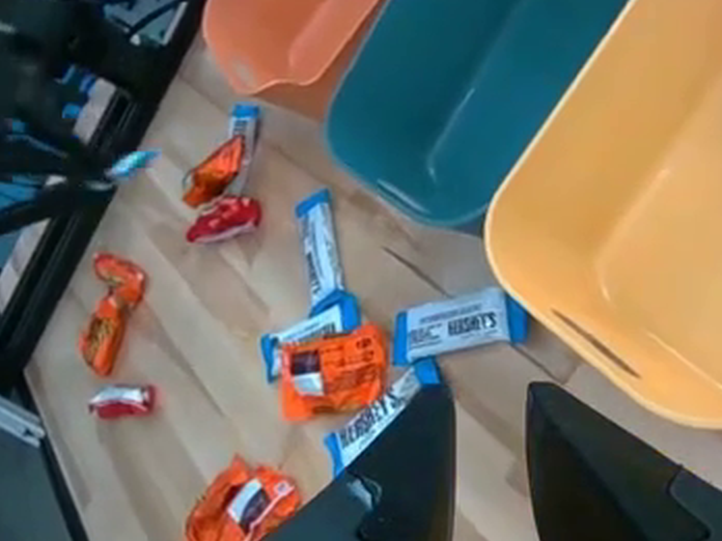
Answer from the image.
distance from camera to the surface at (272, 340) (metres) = 0.482
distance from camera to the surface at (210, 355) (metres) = 0.539
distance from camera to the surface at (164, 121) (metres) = 0.691
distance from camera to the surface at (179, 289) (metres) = 0.593
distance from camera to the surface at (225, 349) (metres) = 0.528
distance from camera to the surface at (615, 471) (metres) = 0.071
